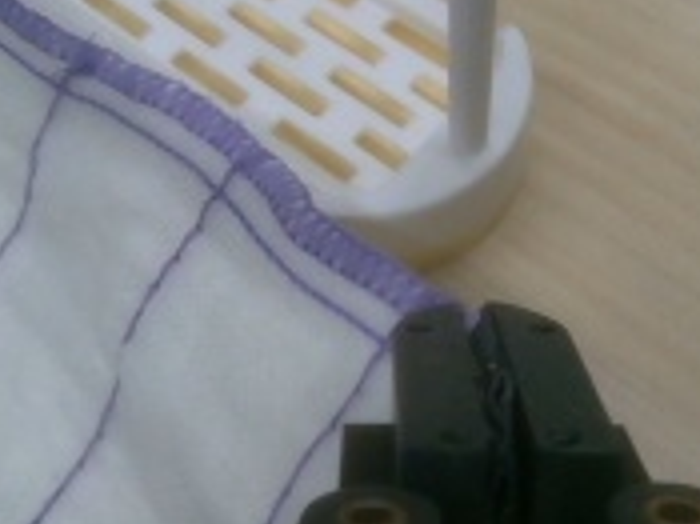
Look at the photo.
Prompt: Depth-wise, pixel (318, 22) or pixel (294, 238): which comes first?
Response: pixel (294, 238)

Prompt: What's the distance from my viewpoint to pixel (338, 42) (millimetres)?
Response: about 198 mm

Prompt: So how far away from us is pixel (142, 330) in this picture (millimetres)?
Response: about 175 mm

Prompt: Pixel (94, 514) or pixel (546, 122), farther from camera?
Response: pixel (546, 122)

